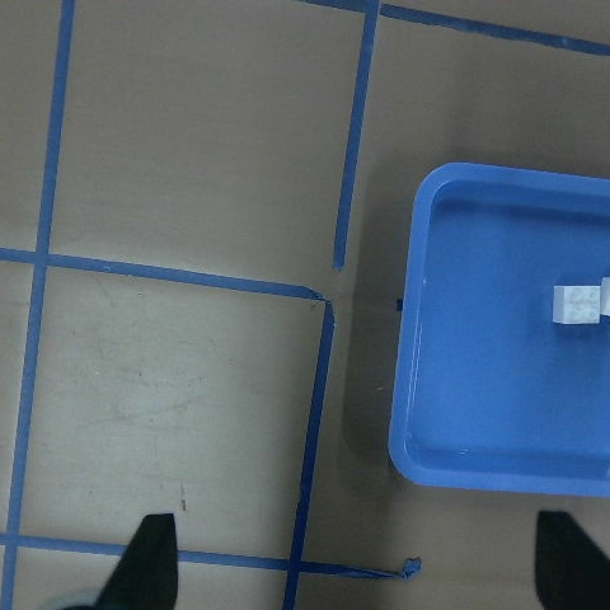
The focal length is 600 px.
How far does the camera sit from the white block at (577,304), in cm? roughly 48.3 centimetres
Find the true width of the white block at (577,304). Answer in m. roughly 0.036 metres
